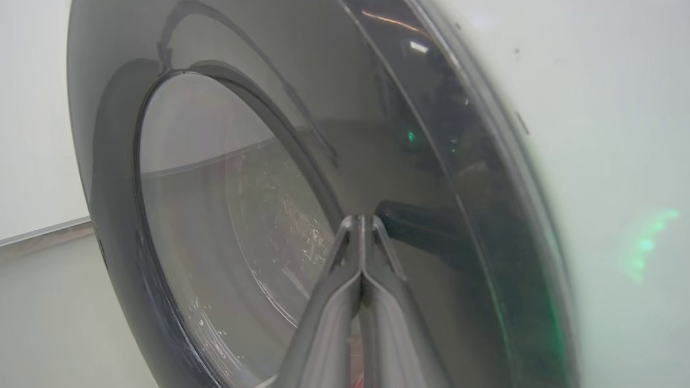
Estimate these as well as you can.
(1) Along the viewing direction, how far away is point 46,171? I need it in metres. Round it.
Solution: around 0.97 metres
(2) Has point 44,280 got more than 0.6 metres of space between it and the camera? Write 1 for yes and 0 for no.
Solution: 1
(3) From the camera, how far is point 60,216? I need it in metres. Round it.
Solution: around 1.04 metres
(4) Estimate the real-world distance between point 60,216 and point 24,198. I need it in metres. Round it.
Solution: around 0.12 metres
